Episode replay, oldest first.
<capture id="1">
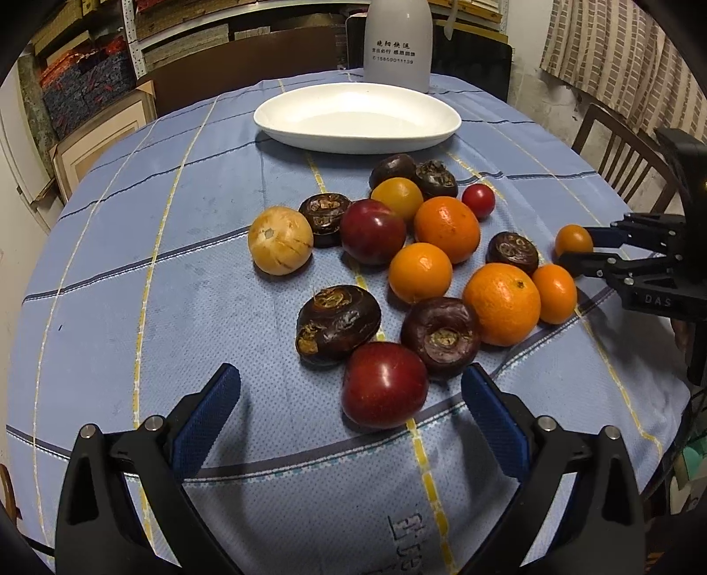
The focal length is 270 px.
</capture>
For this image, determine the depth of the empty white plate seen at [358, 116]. Approx. 32.0 cm
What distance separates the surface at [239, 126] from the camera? Approx. 33.2 cm
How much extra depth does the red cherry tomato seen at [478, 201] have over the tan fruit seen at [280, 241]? Approx. 4.0 cm
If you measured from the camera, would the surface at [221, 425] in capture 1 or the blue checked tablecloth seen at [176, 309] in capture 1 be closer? The surface at [221, 425] in capture 1
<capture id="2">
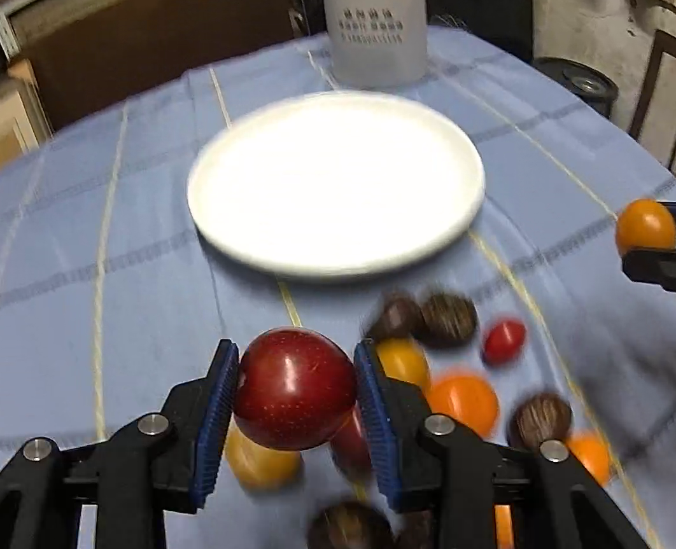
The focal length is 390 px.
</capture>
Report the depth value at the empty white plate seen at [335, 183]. Approx. 35.2 cm
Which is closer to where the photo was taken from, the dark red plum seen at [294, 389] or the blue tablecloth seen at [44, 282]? The dark red plum
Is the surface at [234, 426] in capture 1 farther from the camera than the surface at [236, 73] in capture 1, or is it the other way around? The surface at [236, 73] in capture 1
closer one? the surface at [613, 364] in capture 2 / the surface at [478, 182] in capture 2 The surface at [613, 364] in capture 2
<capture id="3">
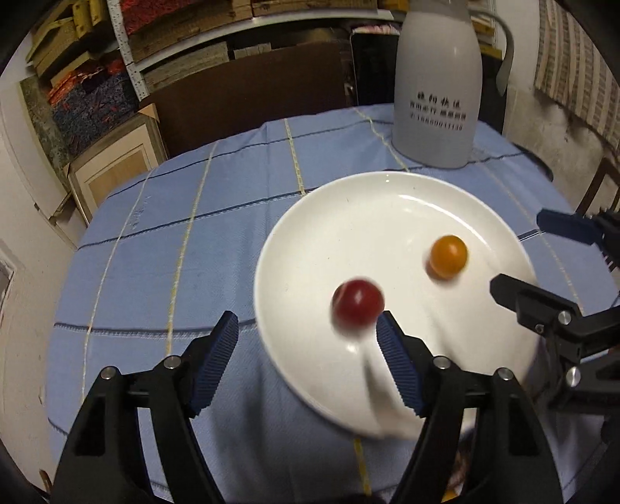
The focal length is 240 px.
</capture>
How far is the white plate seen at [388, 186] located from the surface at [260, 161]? Approx. 21.6 cm
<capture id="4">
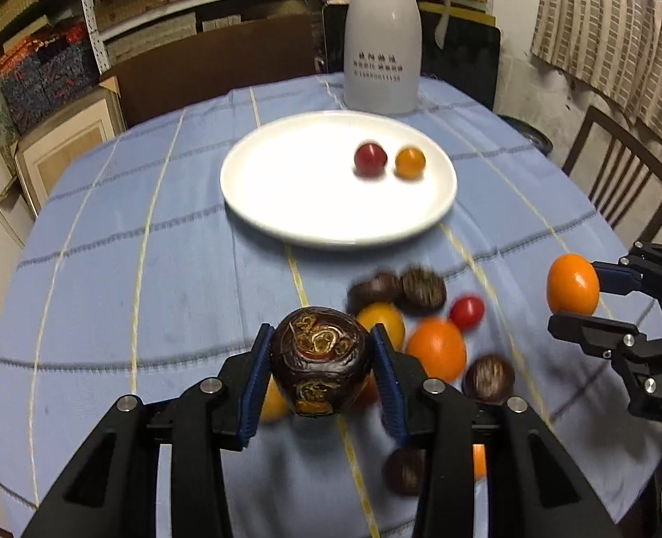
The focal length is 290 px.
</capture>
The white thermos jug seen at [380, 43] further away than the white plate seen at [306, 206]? Yep
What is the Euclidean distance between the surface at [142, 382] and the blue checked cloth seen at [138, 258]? Approx. 13.9 cm
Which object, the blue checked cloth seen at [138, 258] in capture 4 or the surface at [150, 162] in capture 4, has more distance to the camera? The surface at [150, 162] in capture 4
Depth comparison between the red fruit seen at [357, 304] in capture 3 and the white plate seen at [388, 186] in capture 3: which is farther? The white plate
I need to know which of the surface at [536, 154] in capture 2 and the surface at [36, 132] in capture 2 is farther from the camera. The surface at [36, 132] in capture 2
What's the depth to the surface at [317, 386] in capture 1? Approx. 13.1 cm
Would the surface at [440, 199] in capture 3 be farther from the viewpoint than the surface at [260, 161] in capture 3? Nope
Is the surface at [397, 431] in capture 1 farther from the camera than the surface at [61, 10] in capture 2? Nope
